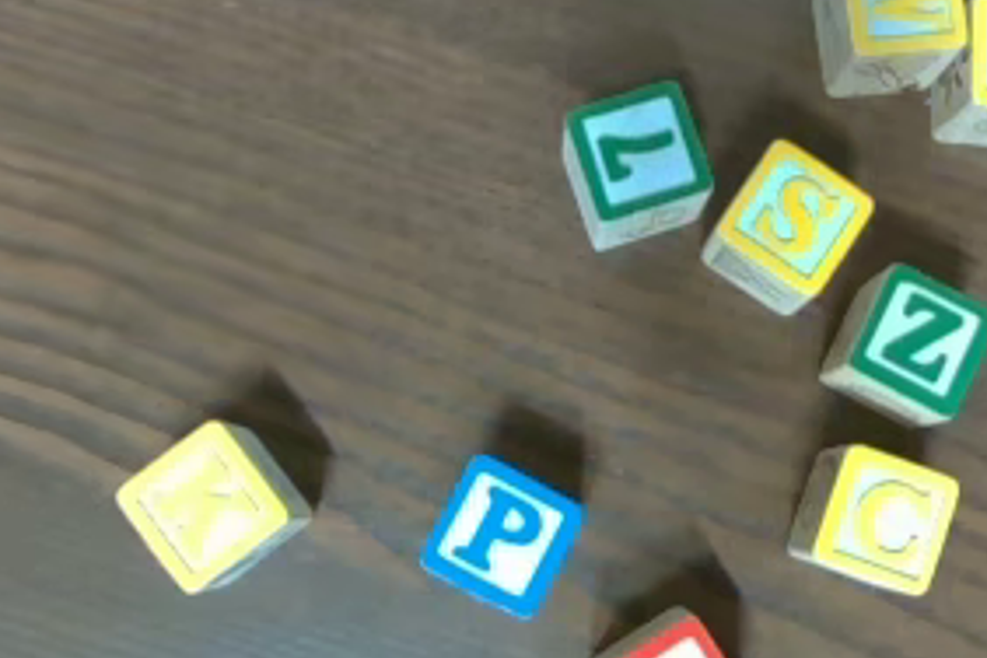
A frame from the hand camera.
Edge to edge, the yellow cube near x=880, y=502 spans 3.4 centimetres.
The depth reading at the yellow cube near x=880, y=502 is 27.6 centimetres.
